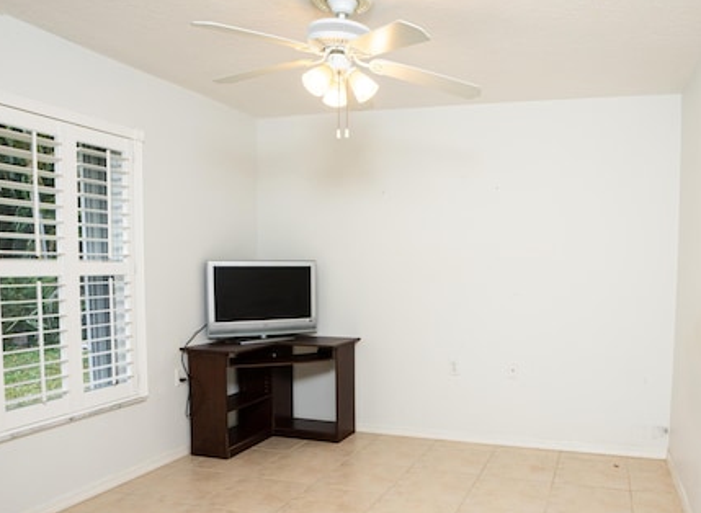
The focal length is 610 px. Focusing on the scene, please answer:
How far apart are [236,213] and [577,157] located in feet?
8.45

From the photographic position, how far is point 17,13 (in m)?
3.10

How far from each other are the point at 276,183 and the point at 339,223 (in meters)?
0.64

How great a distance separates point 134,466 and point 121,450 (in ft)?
0.55

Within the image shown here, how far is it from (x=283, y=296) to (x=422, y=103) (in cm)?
174

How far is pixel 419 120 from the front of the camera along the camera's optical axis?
461cm

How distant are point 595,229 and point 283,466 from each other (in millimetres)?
2673

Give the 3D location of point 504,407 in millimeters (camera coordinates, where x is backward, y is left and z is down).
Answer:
(-4334, -1136, 1116)

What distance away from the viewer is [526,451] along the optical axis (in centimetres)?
416

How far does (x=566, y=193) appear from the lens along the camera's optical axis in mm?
4209

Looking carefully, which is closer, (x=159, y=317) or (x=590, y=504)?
(x=590, y=504)

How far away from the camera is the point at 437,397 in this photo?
453cm

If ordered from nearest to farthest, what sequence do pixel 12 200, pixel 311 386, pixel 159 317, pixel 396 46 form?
1. pixel 396 46
2. pixel 12 200
3. pixel 159 317
4. pixel 311 386

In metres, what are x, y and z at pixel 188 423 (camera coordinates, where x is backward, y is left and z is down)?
(-4.24, 1.12, 1.17)

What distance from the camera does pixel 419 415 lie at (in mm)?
4579

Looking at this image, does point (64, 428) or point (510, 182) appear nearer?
point (64, 428)

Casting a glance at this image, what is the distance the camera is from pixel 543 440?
166 inches

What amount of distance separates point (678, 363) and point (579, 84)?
187 centimetres

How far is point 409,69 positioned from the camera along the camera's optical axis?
8.67 ft

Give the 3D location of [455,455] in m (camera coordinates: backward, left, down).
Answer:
(-4.12, -0.74, 1.39)

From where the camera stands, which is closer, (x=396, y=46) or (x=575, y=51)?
(x=396, y=46)

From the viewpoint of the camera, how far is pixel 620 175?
4.08m

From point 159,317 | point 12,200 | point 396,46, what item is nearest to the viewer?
point 396,46
